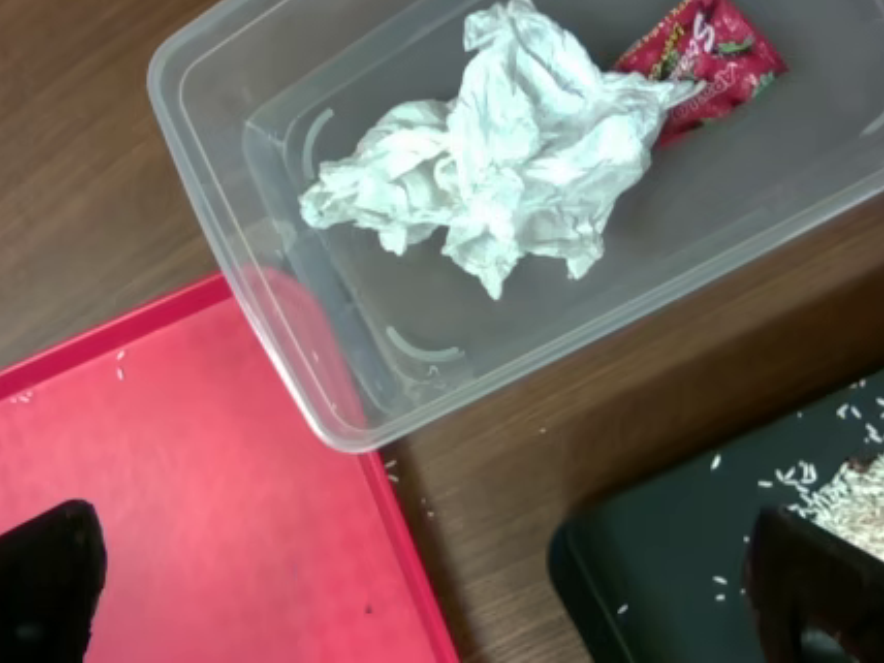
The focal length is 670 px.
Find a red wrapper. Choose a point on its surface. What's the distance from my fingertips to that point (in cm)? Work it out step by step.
Where the fingertips would meet: at (422, 535), depth: about 9.5 cm
Red wrapper: at (703, 46), depth: about 30.7 cm
Forward = object depth - fingertip depth = 30.7 - 9.5 = 21.2 cm
Right of the fingertips: about 12.9 cm
Down from the fingertips: about -14.7 cm
Distance = sqrt(forward^2 + right^2 + down^2) = sqrt(21.2^2 + 12.9^2 + (-14.7)^2) = 28.8 cm
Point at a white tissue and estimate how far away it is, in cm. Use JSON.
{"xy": [504, 166], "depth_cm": 30.4}
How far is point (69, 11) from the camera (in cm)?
39.8
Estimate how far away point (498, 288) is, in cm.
32.9
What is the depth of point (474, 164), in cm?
30.5
